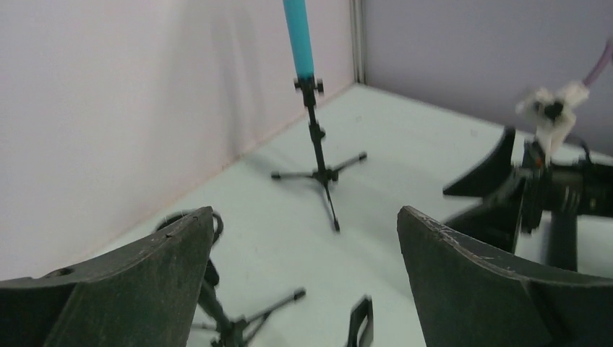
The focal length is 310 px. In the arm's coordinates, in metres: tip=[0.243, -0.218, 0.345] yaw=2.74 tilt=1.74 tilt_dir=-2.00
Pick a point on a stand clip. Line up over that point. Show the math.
Stand clip: pixel (359, 322)
Going straight down, the gripper lands: below the picture
Gap right in the picture ≈ 0.019 m
Gap up in the picture ≈ -0.002 m
Picture right, in the arm's axes = (cos(yaw), sin(yaw)) = (cos(2.74), sin(2.74)) = (-0.920, 0.391)
Picture up, in the arm's axes = (-sin(yaw), cos(yaw)) = (-0.391, -0.920)
Move = gap right * picture right + gap up * picture up = 0.019 * (-0.920, 0.391) + (-0.002) * (-0.391, -0.920) = (-0.017, 0.009) m
New position = tip + move = (0.243, -0.218) + (-0.017, 0.009) = (0.226, -0.209) m
Length of the move = sqrt((-0.017)^2 + 0.009^2) = 0.019 m
Lined up before moving (within 0.02 m)? 0.019 < 0.02, so yes
